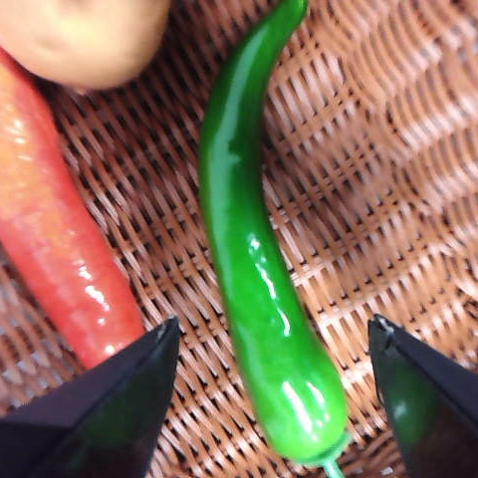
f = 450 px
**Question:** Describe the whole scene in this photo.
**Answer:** A long, glossy green pepper lies on a brown wicker surface, with two dark gripper fingers reaching in from the bottom on either side of its lower end. To its left is a long red-orange vegetable-like item, and part of a smooth tan rounded object shows at the top left.

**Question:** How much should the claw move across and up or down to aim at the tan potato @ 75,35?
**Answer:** Left 5.4 centimeters, then up 8.0 centimeters.

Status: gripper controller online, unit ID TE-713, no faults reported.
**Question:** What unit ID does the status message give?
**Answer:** TE-713

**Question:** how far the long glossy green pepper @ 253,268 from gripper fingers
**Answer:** 2.3 centimeters.

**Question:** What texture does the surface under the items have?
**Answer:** A woven wicker texture

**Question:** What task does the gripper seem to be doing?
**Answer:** It seems to be lining up to pick up the green pepper.

